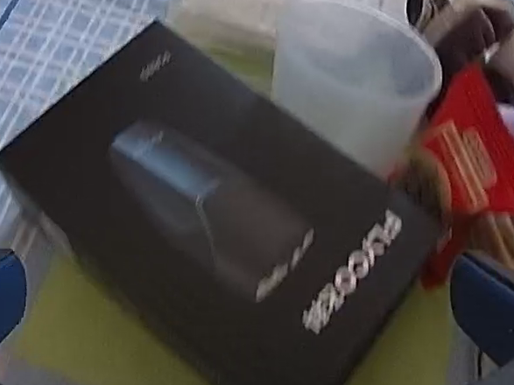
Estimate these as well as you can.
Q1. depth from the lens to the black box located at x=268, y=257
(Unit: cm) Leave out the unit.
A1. 17.9

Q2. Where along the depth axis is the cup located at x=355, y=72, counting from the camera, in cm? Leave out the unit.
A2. 19.5

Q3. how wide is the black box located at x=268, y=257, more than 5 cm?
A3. Yes.

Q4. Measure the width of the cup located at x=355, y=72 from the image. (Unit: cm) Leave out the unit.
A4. 5.1

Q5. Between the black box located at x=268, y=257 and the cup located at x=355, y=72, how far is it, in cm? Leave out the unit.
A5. 6.1

